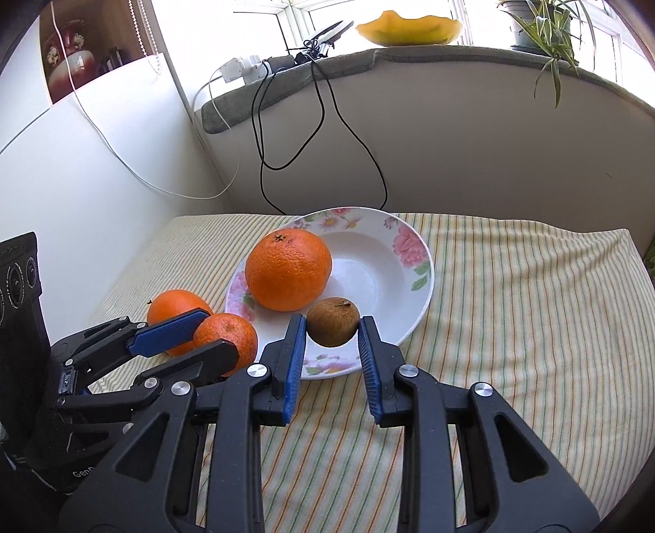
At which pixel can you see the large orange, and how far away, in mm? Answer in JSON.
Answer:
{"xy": [289, 269], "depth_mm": 184}

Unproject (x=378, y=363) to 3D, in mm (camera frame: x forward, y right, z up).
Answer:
(83, 18, -37)

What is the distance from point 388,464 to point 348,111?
46.1 centimetres

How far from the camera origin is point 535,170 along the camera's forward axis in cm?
30.9

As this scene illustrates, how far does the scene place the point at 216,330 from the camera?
0.126 m

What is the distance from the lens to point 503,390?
0.122 meters

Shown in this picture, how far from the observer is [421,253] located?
0.627 ft

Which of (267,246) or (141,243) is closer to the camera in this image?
(267,246)

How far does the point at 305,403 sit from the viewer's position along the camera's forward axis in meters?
0.158

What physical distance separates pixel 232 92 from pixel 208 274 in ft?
1.279

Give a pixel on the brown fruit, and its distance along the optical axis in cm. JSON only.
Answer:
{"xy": [333, 322], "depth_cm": 11.4}

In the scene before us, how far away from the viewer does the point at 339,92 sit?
0.356 m

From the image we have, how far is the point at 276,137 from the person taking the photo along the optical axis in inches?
17.97

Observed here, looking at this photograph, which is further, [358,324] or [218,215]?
[218,215]

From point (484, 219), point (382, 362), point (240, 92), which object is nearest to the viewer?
point (382, 362)

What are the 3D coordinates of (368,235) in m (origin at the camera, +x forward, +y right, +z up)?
(0.240, 0.038, 0.023)

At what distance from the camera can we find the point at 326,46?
469 millimetres

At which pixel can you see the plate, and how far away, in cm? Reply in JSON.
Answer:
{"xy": [414, 263], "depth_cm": 19.3}

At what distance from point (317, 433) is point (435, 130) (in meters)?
0.430

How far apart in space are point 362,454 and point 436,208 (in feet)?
1.444
